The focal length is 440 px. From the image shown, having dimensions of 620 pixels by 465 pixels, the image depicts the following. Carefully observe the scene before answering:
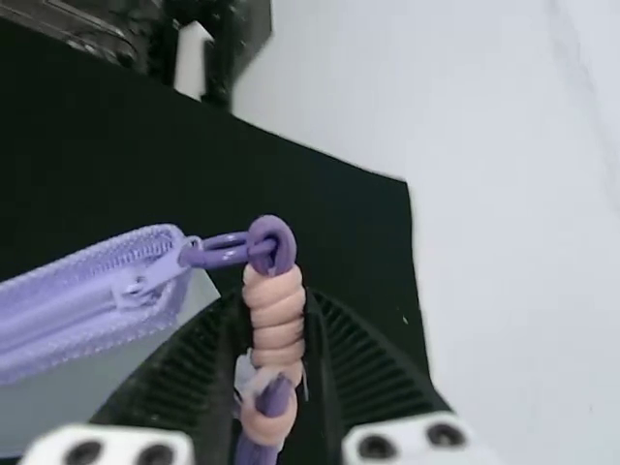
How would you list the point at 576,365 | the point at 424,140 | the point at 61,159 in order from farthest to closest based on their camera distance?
the point at 424,140 > the point at 576,365 > the point at 61,159

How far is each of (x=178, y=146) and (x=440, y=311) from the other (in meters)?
0.366

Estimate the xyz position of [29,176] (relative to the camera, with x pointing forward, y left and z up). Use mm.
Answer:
(304, 189, 34)

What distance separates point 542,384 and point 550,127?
27.7 cm

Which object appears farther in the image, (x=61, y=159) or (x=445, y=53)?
(x=445, y=53)

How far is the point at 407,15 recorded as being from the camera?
2.141 ft

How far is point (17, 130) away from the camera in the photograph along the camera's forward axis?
0.308 m

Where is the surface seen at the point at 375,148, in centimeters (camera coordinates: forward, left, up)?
(64.1, -10.4, 11.3)

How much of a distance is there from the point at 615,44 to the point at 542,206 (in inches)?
7.05

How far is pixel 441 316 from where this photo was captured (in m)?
0.543

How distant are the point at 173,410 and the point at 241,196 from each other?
32.6 centimetres

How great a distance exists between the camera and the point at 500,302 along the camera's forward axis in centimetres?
50.0

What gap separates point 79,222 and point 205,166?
0.116m

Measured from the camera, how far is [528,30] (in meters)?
0.524

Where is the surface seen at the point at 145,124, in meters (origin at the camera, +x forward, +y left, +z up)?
(0.368, 0.132, 0.085)

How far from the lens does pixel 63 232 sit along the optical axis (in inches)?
12.05

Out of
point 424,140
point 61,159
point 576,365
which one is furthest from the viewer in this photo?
point 424,140

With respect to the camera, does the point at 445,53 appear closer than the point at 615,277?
No

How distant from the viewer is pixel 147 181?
35.3 cm

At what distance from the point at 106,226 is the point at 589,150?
46.9 cm

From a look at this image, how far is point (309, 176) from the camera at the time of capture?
46.0 cm

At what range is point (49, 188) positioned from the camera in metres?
0.309

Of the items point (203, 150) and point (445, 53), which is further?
point (445, 53)
